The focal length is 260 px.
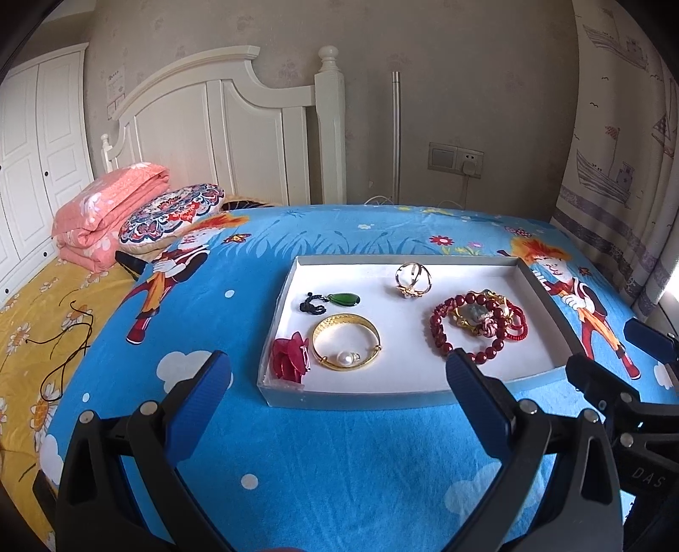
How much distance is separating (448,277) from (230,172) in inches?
35.88

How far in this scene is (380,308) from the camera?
0.269 metres

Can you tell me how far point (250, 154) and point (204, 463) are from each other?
3.059ft

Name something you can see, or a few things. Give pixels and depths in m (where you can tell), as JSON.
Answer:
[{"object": "tray", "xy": [352, 401], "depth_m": 0.171}, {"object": "green pendant", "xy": [346, 298], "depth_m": 0.276}, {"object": "bed", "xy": [340, 467], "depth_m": 0.147}, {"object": "red flower clip", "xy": [291, 359], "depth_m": 0.177}, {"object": "patterned pillow", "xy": [170, 212], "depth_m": 0.599}, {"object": "folded pink quilt", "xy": [110, 212]}]

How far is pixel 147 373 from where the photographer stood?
20.3 centimetres

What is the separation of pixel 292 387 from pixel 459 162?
0.798m

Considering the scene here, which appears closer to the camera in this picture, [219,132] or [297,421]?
[297,421]

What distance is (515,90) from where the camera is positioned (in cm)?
49.5

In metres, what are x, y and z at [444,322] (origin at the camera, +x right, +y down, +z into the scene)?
(0.107, 0.044, 0.249)

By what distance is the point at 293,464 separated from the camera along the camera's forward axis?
0.487 feet

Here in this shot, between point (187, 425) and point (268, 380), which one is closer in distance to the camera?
point (187, 425)

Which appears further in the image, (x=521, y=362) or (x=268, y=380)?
(x=521, y=362)

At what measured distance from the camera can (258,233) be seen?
1.372ft

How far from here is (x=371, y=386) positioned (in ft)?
0.651

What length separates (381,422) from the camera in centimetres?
17.5

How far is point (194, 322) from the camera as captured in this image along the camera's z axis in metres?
0.264

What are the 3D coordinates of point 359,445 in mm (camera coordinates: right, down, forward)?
(15, 119, 161)

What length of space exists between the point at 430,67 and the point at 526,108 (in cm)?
32.5
